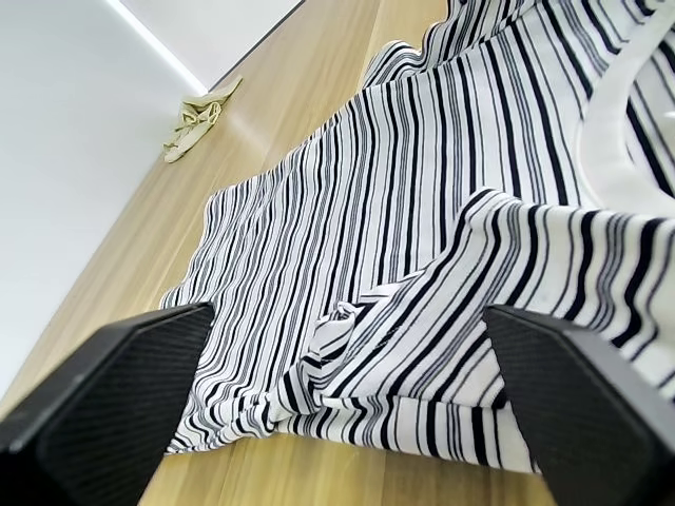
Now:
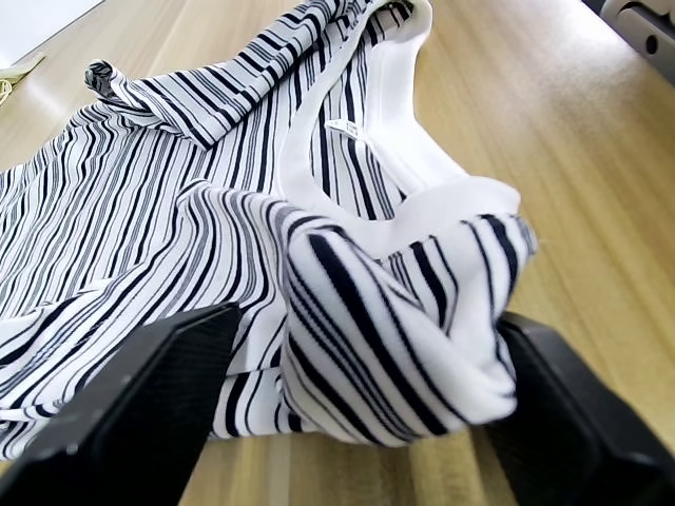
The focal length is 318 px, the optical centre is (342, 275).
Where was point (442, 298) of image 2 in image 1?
out of view
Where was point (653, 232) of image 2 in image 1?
out of view
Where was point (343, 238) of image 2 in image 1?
moved
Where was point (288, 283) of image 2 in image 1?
moved
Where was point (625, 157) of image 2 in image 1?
out of view
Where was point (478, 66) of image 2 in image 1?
out of view
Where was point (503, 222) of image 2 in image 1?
out of view
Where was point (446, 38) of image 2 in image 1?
out of view
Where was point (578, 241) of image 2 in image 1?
out of view
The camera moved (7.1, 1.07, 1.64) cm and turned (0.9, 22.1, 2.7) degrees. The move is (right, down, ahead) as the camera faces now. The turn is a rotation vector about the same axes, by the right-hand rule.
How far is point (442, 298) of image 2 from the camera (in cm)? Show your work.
In image 1: out of view, so can't triangulate
Depth ≈ 6.6 cm
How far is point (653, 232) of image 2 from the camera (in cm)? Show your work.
In image 1: out of view, so can't triangulate
Depth ≈ 8.9 cm
